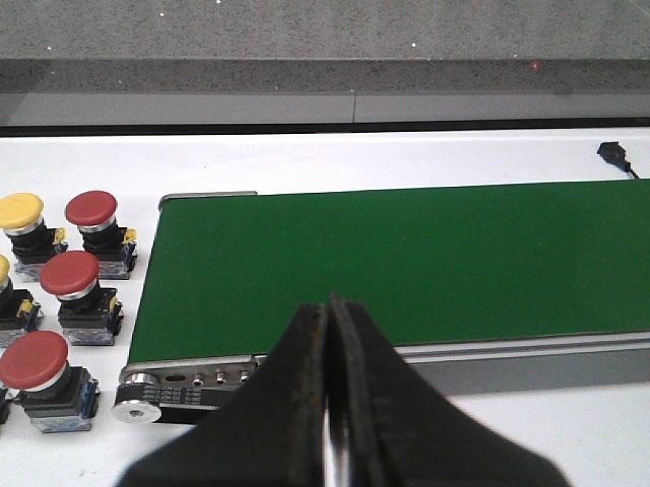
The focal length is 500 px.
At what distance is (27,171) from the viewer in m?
0.54

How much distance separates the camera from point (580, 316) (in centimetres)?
33.6

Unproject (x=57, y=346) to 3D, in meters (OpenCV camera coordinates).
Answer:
(-0.164, 0.077, 0.306)

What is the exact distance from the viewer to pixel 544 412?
14.23 inches

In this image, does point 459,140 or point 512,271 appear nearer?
point 512,271

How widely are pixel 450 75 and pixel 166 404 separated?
0.44 metres

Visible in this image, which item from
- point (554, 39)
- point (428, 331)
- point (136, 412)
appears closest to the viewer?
point (136, 412)

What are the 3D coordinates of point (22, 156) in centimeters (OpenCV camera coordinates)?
(-33.5, -7.1, 55.5)

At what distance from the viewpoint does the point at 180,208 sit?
40.1 centimetres

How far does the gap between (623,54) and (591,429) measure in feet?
1.33

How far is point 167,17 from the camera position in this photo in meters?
0.60

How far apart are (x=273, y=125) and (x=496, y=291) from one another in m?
0.35

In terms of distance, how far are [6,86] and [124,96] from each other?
0.12 metres

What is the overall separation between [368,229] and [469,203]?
9.2 centimetres

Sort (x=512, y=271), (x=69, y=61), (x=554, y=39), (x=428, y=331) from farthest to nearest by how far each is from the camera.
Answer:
(x=554, y=39) → (x=69, y=61) → (x=512, y=271) → (x=428, y=331)

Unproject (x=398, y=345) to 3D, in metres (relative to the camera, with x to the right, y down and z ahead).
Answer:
(0.046, 0.080, 0.319)

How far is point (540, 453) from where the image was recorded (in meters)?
0.34

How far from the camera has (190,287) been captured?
346mm

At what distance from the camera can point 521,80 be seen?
1.835ft

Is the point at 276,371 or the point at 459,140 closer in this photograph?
the point at 276,371

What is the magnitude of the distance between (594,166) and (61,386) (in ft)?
1.80

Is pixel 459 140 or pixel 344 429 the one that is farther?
pixel 459 140

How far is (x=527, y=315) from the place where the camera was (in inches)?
13.19
